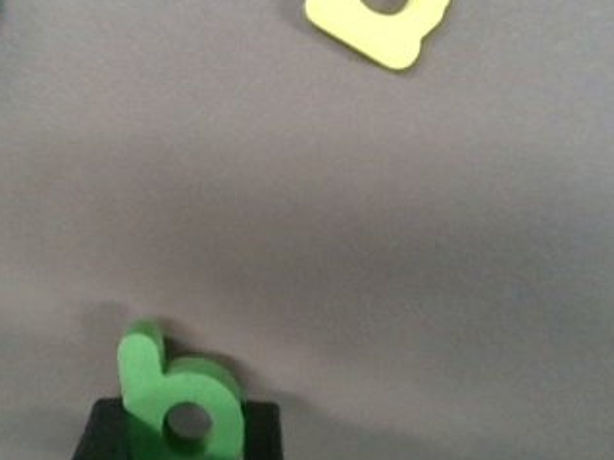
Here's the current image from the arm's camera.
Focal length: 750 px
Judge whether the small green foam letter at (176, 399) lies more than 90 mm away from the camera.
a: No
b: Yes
b
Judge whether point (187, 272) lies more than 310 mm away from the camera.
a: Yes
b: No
b
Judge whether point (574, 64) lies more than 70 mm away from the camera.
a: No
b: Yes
b
